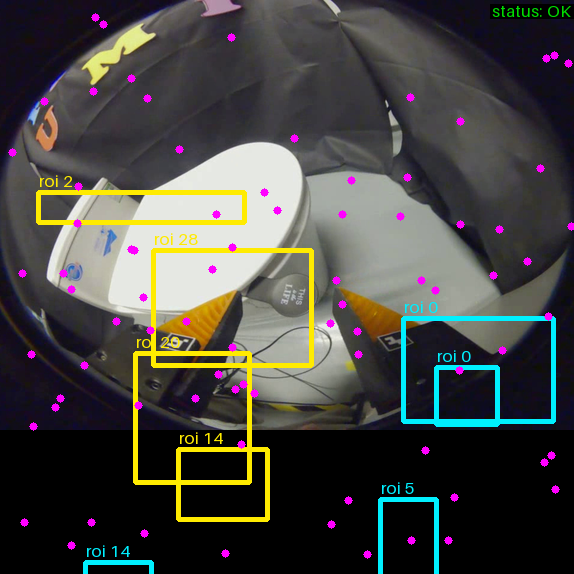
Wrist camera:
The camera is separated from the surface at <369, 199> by 71 cm.
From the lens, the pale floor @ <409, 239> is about 54 cm away.
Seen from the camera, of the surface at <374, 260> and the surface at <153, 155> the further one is the surface at <153, 155>.
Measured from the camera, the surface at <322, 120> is 81 cm away.
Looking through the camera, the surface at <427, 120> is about 36 cm away.
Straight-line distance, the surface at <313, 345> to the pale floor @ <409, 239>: 48 cm.
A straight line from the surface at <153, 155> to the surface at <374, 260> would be 114 cm long.
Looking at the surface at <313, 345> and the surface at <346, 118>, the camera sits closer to the surface at <313, 345>.
